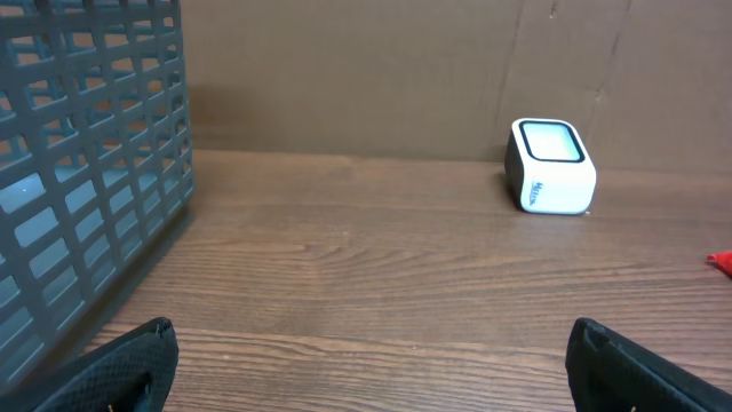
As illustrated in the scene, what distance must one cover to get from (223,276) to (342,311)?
0.124 metres

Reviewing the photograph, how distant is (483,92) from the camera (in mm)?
565

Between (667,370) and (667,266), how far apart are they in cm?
42.1

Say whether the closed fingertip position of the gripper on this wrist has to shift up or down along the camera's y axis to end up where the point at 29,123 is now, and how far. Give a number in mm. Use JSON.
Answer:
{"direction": "up", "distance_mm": 79}

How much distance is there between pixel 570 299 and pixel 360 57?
1.392 ft

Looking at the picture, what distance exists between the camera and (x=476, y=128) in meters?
0.593

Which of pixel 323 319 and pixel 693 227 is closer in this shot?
pixel 323 319

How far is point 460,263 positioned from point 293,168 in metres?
0.304

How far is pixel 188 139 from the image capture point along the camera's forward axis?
39.0 cm

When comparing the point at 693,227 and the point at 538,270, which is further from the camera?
the point at 693,227

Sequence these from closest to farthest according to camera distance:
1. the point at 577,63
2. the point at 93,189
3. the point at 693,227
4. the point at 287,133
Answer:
the point at 93,189, the point at 693,227, the point at 577,63, the point at 287,133

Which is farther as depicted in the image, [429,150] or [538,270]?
[429,150]

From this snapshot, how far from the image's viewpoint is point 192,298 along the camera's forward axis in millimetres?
331

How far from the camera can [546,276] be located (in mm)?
369

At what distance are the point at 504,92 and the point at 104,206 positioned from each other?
525mm

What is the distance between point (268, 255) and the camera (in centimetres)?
38.7

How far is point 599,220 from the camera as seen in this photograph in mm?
461

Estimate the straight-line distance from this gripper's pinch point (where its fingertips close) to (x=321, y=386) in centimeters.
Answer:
19.3

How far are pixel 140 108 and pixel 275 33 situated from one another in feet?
1.026

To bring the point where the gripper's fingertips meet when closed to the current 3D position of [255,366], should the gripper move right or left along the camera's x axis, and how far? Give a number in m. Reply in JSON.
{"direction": "left", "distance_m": 0.082}

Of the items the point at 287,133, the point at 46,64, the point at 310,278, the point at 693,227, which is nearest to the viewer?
the point at 46,64

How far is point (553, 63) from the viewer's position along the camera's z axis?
0.536 meters

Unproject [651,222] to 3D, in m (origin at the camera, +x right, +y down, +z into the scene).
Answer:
(0.355, 0.019, 0.461)

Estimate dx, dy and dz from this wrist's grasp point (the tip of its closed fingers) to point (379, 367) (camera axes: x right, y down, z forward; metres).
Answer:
(0.009, 0.086, 0.180)

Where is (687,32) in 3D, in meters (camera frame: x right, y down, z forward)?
(0.438, -0.239, 0.504)

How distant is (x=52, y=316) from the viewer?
0.232 meters

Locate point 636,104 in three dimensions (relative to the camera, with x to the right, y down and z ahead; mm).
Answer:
(406, -155, 556)
